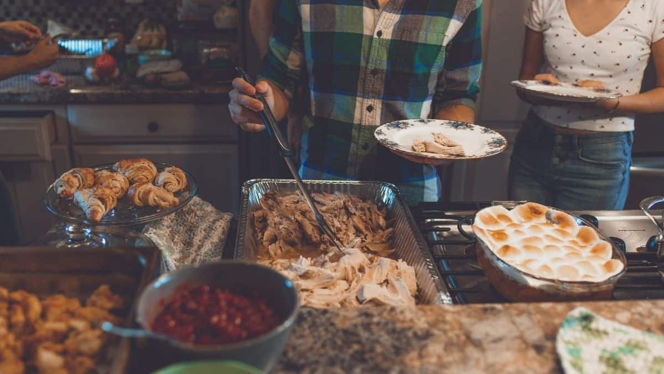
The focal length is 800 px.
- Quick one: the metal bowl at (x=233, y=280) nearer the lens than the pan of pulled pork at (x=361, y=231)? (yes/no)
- yes
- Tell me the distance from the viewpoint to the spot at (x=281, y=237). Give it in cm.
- 149.2 centimetres
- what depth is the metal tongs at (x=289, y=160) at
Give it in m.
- 1.513 metres
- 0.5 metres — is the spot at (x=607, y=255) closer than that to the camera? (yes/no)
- no
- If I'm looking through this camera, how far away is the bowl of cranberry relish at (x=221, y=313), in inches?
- 40.4 inches
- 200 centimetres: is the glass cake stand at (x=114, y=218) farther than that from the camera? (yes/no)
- no
